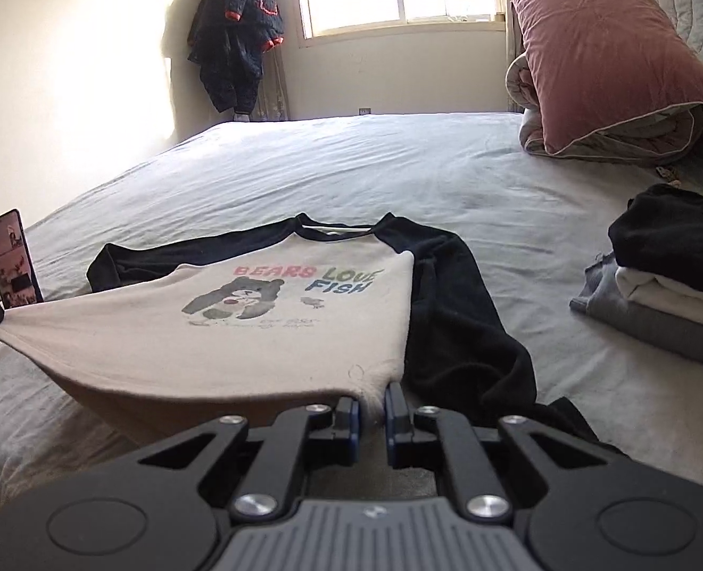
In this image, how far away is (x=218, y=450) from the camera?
0.071 metres

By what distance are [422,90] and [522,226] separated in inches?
86.62

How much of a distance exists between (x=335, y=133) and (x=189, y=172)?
506 mm

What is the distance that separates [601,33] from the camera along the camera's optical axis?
53.7cm

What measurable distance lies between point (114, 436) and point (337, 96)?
2.715 metres

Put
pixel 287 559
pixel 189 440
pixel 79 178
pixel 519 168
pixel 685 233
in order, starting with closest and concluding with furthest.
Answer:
pixel 287 559 → pixel 189 440 → pixel 685 233 → pixel 519 168 → pixel 79 178

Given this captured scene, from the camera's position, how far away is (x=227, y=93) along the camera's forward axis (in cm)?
230.1

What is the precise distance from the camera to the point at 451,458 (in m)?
0.071

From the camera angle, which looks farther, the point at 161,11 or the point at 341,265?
the point at 161,11

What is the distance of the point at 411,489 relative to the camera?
8.30 inches

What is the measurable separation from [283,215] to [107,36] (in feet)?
7.015

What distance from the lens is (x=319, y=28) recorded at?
7.924ft

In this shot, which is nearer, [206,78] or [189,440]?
[189,440]

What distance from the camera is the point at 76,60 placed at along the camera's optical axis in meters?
1.525

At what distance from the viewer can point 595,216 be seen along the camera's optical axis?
0.515 metres

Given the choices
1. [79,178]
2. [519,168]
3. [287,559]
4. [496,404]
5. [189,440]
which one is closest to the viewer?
[287,559]

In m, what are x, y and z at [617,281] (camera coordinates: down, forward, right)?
(-0.006, 0.320, 0.255)

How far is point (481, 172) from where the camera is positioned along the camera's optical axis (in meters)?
0.741

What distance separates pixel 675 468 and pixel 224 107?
9.028 feet

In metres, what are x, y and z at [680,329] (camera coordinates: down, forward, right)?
(0.039, 0.270, 0.303)

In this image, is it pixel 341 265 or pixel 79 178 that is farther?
pixel 79 178

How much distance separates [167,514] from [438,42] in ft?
8.852

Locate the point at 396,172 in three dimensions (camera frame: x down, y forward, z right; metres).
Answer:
(-0.241, 0.818, 0.094)
